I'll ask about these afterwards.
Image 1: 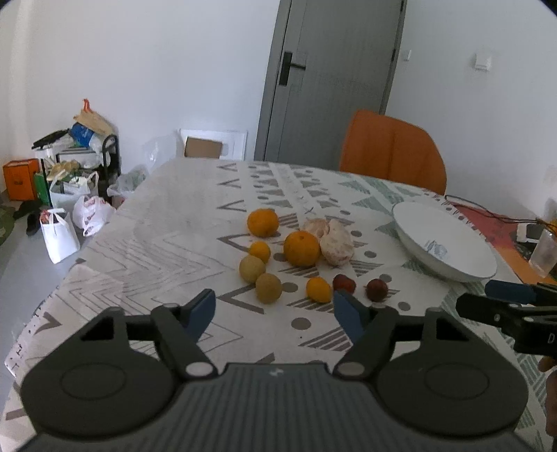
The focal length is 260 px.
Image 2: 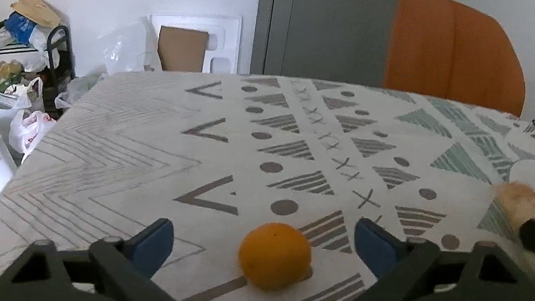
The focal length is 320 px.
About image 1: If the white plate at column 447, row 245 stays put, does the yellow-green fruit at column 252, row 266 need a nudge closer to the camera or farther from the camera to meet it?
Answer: Farther
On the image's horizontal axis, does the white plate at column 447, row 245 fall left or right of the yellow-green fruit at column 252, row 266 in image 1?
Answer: Right
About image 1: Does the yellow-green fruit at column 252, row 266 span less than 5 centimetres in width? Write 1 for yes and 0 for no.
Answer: 1
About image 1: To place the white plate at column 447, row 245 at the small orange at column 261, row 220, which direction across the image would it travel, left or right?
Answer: Left
